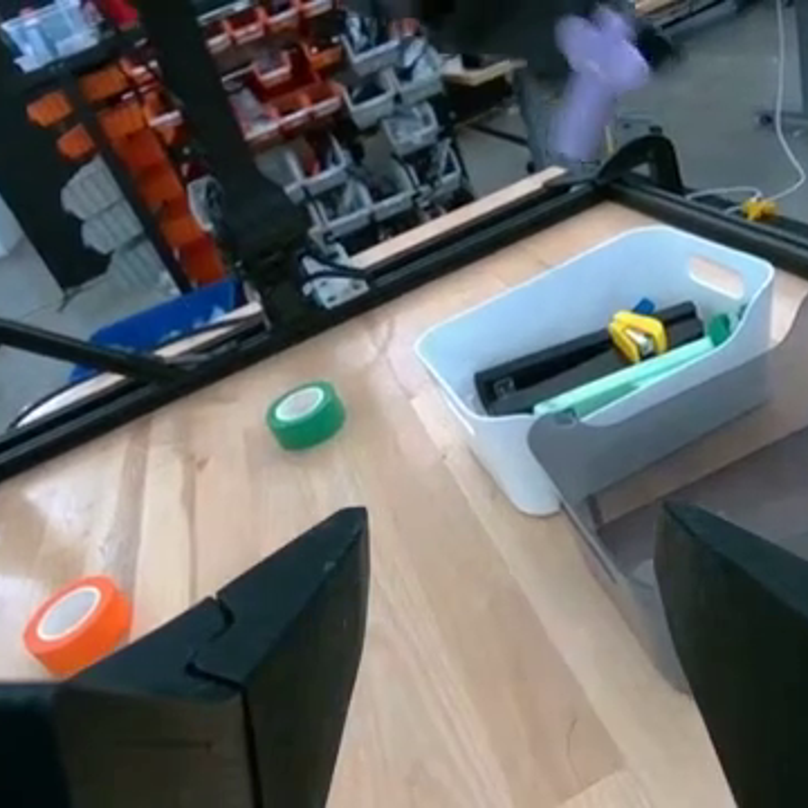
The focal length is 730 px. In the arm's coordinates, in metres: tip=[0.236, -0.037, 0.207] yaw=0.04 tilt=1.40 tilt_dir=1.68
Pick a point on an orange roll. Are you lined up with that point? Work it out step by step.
Orange roll: pixel (81, 625)
Going straight down, the gripper lands: below the picture
Error right in the picture ≈ -0.321 m
Error up in the picture ≈ 0.234 m
Picture right, in the arm's axes = (cos(yaw), sin(yaw)) = (cos(0.04), sin(0.04)) = (0.999, 0.040)
Picture up, in the arm's axes = (-sin(yaw), cos(yaw)) = (-0.040, 0.999)
Move = error right × picture right + error up × picture up = -0.321 × (0.999, 0.040) + 0.234 × (-0.040, 0.999) = (-0.330, 0.221) m
Goal = tip + move = (0.236, -0.037) + (-0.330, 0.221) = (-0.094, 0.184) m
Distance to move = √((-0.330)² + 0.221²) = 0.397 m
Lined up (within 0.02 m)? 0.397 ≥ 0.02, so no
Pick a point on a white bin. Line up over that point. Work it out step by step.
White bin: pixel (645, 265)
Going straight down, the gripper lands: below the picture
Error right in the picture ≈ 0.086 m
Error up in the picture ≈ 0.411 m
Picture right, in the arm's axes = (cos(yaw), sin(yaw)) = (cos(0.04), sin(0.04)) = (0.999, 0.040)
Picture up, in the arm's axes = (-sin(yaw), cos(yaw)) = (-0.040, 0.999)
Move = error right × picture right + error up × picture up = 0.086 × (0.999, 0.040) + 0.411 × (-0.040, 0.999) = (0.069, 0.414) m
Goal = tip + move = (0.236, -0.037) + (0.069, 0.414) = (0.305, 0.377) m
Distance to move = √(0.069² + 0.414²) = 0.420 m
Lined up to begin with (within 0.02 m)? 0.420 ≥ 0.02, so no
